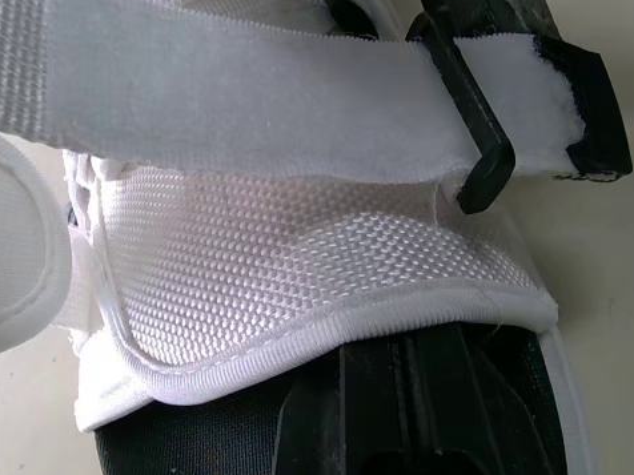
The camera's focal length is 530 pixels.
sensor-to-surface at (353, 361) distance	6.4cm.
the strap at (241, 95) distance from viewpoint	6.8cm.
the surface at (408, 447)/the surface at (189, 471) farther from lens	The surface at (189, 471).
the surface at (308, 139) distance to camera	7.1cm.
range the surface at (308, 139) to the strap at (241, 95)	1.0cm.
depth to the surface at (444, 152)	7.2cm.
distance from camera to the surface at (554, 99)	7.6cm.
